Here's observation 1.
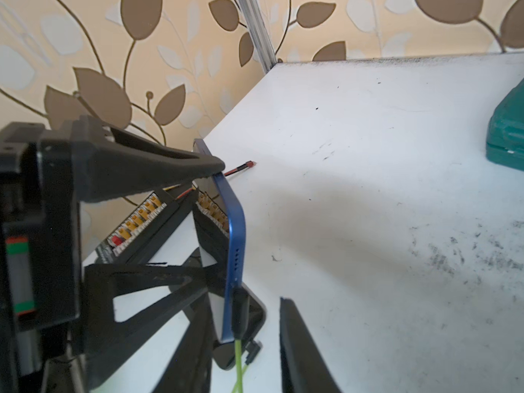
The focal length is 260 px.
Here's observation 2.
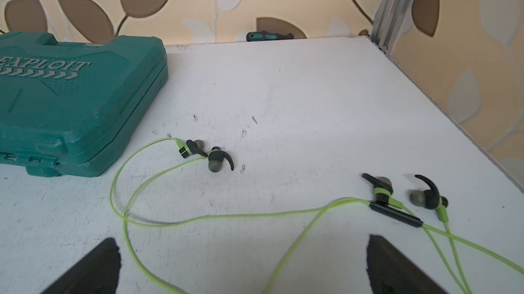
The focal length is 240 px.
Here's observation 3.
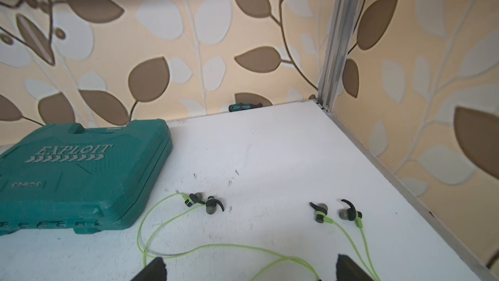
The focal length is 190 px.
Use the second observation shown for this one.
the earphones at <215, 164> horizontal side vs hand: left
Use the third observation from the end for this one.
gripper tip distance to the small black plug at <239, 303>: 3.8 cm
